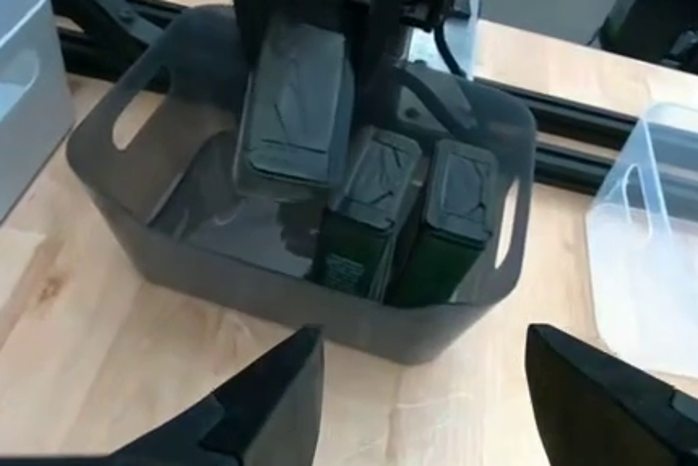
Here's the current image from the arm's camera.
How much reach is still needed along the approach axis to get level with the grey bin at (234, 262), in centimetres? 11.6 cm
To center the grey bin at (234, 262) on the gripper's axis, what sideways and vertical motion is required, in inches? Left 2.8 in / down 1.0 in
